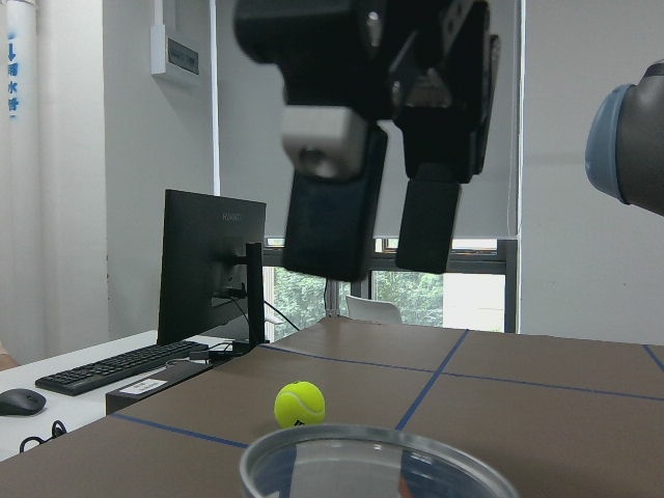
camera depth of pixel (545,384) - 84 cm
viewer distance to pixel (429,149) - 20 cm
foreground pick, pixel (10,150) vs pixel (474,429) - Pixel (474,429)
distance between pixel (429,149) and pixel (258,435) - 53 cm
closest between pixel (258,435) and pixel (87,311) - Pixel (258,435)
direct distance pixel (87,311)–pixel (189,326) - 142 cm
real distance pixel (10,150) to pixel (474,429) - 232 cm
